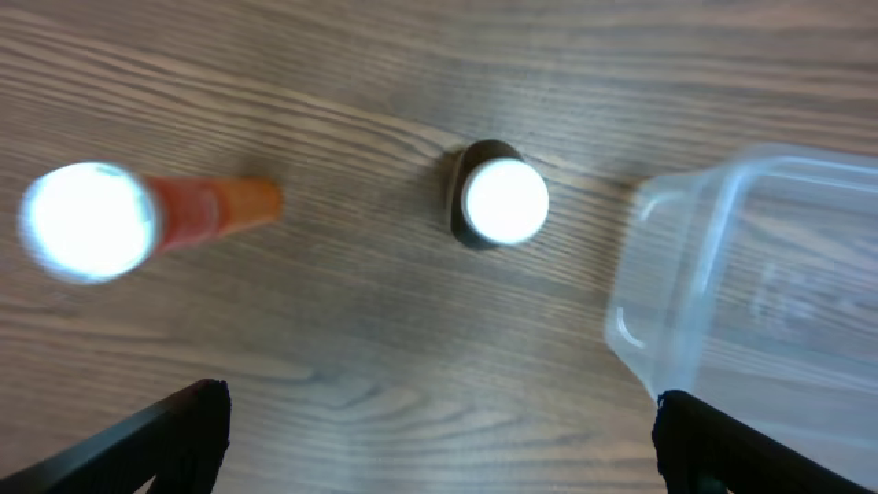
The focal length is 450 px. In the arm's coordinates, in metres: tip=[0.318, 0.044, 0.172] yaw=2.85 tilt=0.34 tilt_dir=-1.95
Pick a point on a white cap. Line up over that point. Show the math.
White cap: pixel (504, 198)
Spot straight below the gripper: (430, 268)
Offset right in the picture: about 0.024 m
Offset up in the picture: about 0.044 m
Picture right, in the arm's axes = (cos(yaw), sin(yaw)) = (cos(2.85), sin(2.85)) = (-0.958, 0.287)
Picture up, in the arm's axes = (-sin(yaw), cos(yaw)) = (-0.287, -0.958)
Move = offset right * picture right + offset up * picture up = 0.024 * (-0.958, 0.287) + 0.044 * (-0.287, -0.958) = (-0.036, -0.035) m
Target = tip + move = (0.318, 0.044) + (-0.036, -0.035) = (0.282, 0.009) m
Distance to move = sqrt((-0.036)^2 + (-0.035)^2) = 0.050 m
Lined up to begin with (within 0.02 m)? 0.050 >= 0.02, so no
